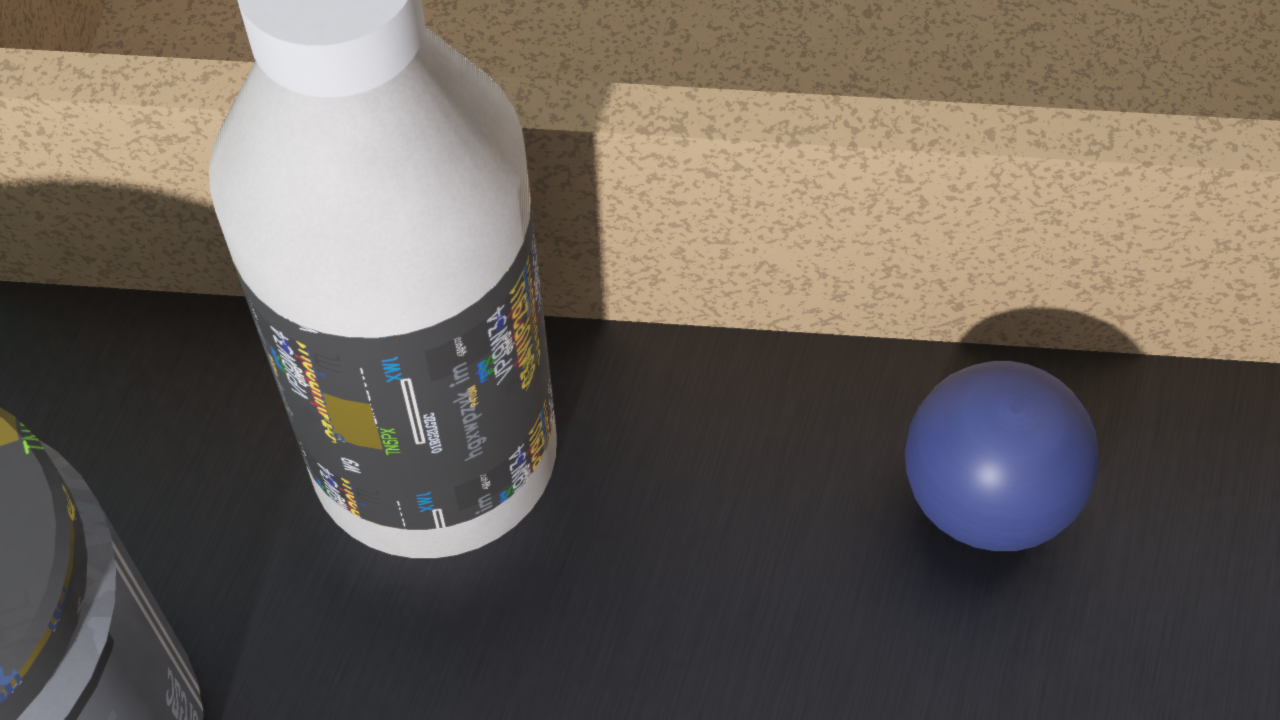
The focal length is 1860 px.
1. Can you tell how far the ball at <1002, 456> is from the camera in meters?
0.397
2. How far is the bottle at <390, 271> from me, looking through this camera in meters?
0.334
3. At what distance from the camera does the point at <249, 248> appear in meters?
0.338
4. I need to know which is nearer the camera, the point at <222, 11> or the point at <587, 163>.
point at <587, 163>
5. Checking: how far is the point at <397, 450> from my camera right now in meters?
0.386
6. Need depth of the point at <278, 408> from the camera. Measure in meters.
0.453
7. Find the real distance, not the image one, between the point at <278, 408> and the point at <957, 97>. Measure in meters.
0.196
